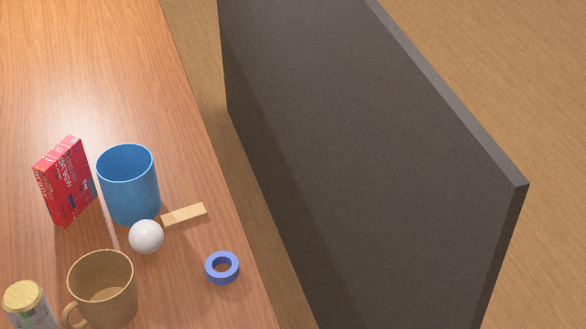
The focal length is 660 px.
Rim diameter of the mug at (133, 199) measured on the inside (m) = 0.090
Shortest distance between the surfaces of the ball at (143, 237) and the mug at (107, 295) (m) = 0.053
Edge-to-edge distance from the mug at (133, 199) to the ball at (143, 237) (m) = 0.025
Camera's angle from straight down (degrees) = 46
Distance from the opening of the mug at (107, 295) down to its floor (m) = 0.083
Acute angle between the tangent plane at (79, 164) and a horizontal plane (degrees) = 90
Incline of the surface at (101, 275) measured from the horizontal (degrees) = 84
